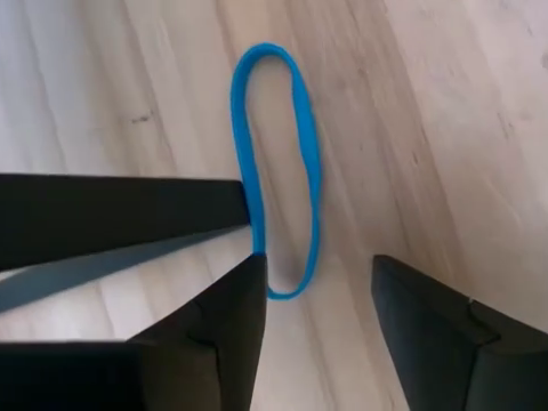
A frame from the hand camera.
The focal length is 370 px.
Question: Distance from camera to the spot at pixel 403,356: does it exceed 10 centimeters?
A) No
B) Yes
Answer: A)

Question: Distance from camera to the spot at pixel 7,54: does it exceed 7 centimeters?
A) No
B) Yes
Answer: B)

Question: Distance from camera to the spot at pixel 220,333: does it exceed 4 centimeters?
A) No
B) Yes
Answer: B)

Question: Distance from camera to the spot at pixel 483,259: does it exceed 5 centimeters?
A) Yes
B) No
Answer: A)

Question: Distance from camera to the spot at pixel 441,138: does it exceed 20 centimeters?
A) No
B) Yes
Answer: A)

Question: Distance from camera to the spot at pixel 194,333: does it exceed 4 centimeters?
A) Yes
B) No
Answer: A)

